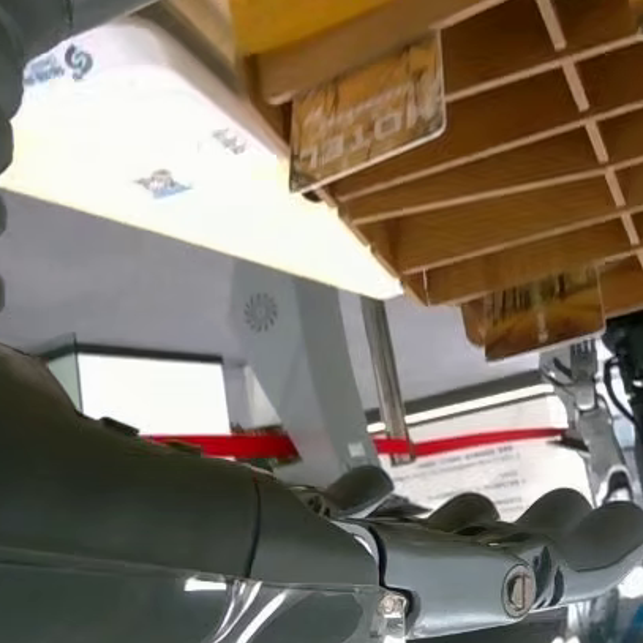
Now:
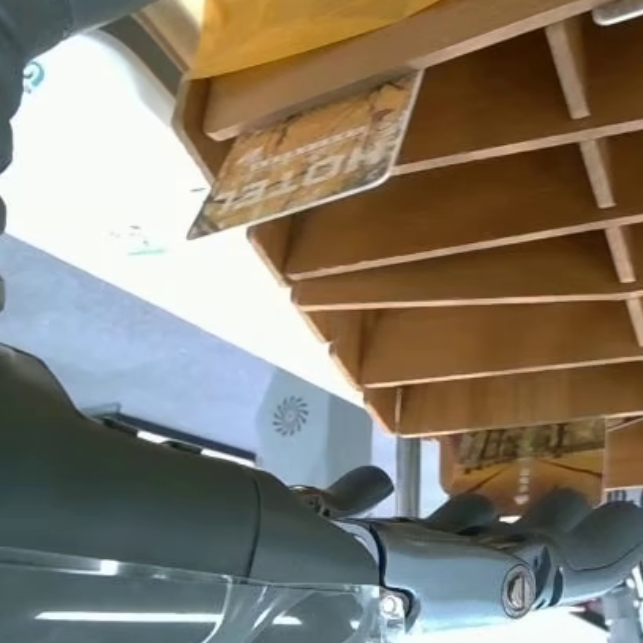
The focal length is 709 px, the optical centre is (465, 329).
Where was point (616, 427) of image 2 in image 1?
[603, 269]
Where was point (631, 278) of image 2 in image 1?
[606, 158]
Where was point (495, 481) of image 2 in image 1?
[519, 327]
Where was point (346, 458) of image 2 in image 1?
[323, 347]
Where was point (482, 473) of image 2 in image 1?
[507, 322]
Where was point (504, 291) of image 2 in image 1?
[511, 183]
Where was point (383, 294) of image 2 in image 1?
[415, 200]
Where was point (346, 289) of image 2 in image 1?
[385, 201]
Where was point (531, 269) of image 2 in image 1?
[528, 162]
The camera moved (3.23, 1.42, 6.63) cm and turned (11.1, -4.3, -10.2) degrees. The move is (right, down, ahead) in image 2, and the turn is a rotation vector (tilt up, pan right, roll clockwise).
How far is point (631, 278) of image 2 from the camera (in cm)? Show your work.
In image 1: (606, 158)
Lens distortion: small
Without the rotation = (606, 158) rotated by (-11.1, 4.3, 10.2) degrees = (674, 328)
Disparity in y = 328 − 278 = 50 px
Pixels from centre = 328 − 329 = -1 px
Depth = (focal length × move down − pixels from centre × move ahead) / disparity = (709 × 1.42 − (-1) × 6.63) / 50 = (1006.78 − (-6.63)) / 50 = 1013.41 / 50 = 20.3 cm
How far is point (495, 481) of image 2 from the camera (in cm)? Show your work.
In image 1: (519, 327)
Lens distortion: small
Without the rotation = (519, 327) rotated by (-11.1, 4.3, 10.2) degrees = (561, 481)
Disparity in x = 561 − 495 = 66 px
Pixels from centre = 561 − 465 = 96 px
Depth = (focal length × move right − pixels from centre × move ahead) / disparity = (709 × 3.23 − 96 × 6.63) / 66 = (2290.07 − 636.48) / 66 = 1653.59 / 66 = 25.1 cm
